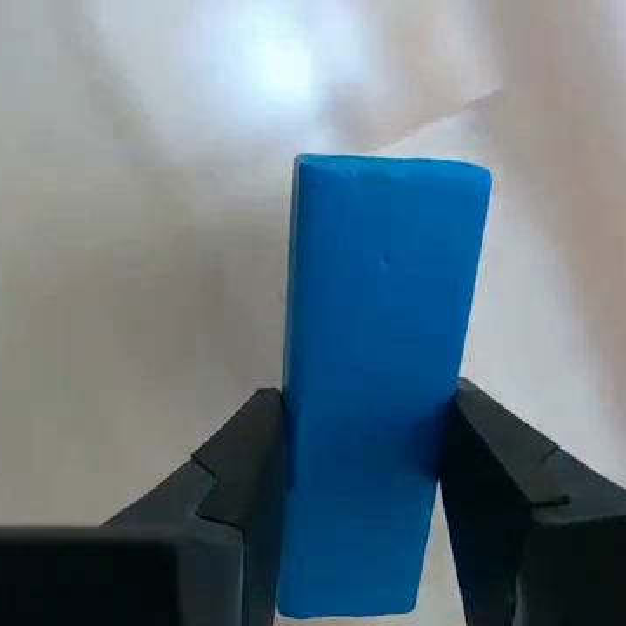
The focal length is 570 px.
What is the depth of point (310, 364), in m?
0.088
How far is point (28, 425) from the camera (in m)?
0.146
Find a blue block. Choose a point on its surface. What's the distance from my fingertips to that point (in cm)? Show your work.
Where the fingertips would meet: at (340, 412), depth ≈ 10.9 cm
Blue block: at (385, 372), depth ≈ 9.0 cm
Forward = object depth − fingertip depth = 9.0 − 10.9 = -1.9 cm
Right of the fingertips ≈ 0.5 cm
Down from the fingertips ≈ -0.9 cm
Distance = √(forward² + right² + down²) = √((-1.9)² + 0.5² + (-0.9)²) = 2.2 cm
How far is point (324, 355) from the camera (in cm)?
8.8
